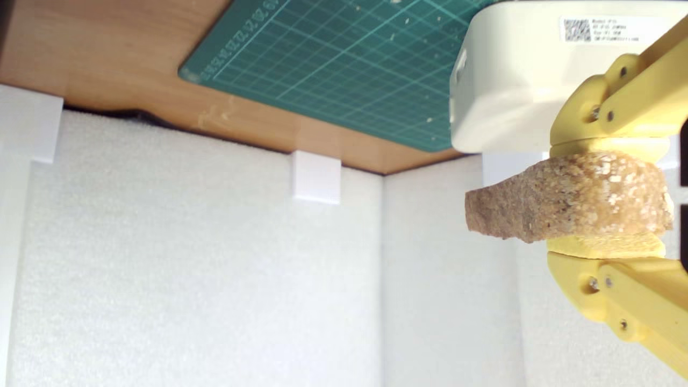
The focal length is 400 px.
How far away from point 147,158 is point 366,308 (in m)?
0.356

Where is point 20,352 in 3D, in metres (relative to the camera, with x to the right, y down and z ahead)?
(-0.283, 0.138, 0.356)

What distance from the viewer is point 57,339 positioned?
0.373 meters

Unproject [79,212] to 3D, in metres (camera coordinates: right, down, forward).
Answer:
(-0.248, 0.012, 0.394)

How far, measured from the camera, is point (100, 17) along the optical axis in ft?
0.872

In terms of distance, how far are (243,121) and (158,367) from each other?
0.906ft

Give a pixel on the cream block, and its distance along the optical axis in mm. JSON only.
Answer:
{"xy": [510, 80], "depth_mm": 224}

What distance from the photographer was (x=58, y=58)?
1.055 ft

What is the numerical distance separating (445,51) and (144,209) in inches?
13.19

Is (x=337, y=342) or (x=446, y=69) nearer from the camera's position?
(x=446, y=69)

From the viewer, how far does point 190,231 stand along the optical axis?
0.451m

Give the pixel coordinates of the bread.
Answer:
(564, 199)

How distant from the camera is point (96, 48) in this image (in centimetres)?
30.4

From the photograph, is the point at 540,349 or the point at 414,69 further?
the point at 540,349

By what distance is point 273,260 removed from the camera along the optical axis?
19.88 inches

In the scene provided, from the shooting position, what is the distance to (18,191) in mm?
365

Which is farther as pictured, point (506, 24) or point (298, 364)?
point (298, 364)

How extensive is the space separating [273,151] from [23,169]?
268mm

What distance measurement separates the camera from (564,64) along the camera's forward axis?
0.722 ft
